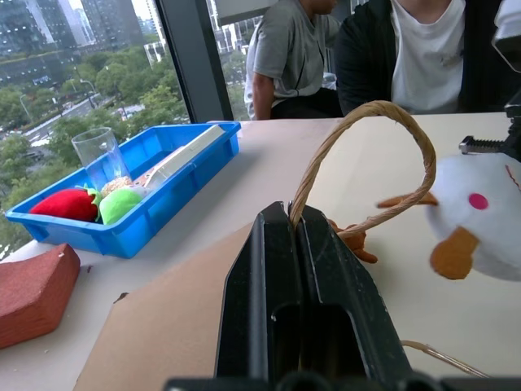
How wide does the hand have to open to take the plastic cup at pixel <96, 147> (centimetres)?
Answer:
5.7
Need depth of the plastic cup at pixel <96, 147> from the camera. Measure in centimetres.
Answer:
48.4
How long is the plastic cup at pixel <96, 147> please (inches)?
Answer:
3.5
